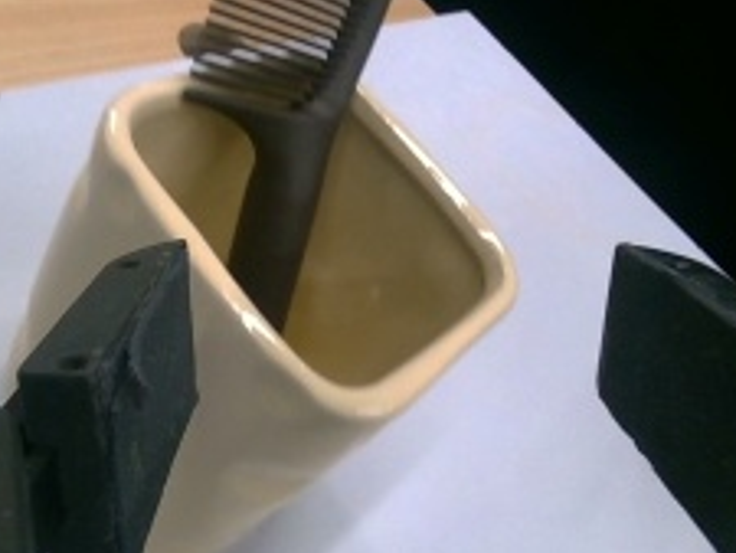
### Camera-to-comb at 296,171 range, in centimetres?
Roughly 17.4 cm from the viewpoint.

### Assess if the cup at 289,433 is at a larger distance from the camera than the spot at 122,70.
No.

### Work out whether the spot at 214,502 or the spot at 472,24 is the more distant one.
That would be the spot at 472,24.

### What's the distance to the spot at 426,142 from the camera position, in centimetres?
Estimated at 41.3 cm.

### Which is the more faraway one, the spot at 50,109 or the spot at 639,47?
That's the spot at 639,47.

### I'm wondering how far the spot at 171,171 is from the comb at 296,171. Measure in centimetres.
Looks like 3.0 cm.

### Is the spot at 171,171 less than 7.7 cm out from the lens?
No.

